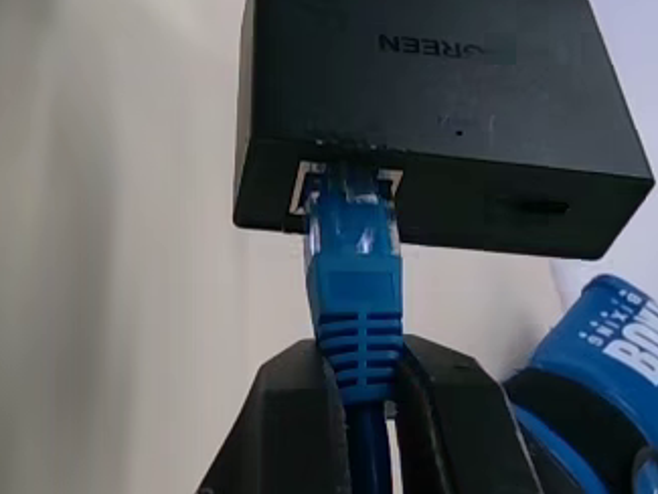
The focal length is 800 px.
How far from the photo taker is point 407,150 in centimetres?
10.4

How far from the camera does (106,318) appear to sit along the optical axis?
221 mm

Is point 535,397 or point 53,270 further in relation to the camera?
point 535,397

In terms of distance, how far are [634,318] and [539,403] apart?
0.125 metres

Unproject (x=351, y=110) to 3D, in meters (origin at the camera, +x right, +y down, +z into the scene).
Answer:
(0.003, -0.018, 0.107)

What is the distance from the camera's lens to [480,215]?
0.117 m

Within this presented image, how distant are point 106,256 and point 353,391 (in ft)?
0.511

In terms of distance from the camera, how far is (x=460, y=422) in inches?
2.90

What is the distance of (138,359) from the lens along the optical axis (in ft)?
0.738

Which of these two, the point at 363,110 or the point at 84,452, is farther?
the point at 84,452

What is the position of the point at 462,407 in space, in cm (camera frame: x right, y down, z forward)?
(1.3, 1.5, 7.6)

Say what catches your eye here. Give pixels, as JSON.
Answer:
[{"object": "blue Ethernet cable", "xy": [353, 280]}]

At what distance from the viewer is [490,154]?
10.6cm

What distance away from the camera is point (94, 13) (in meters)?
0.274

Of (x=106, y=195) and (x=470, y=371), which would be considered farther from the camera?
(x=106, y=195)

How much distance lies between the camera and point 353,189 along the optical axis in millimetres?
105

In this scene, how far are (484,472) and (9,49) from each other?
210mm

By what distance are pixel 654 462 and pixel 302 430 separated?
40.9 cm
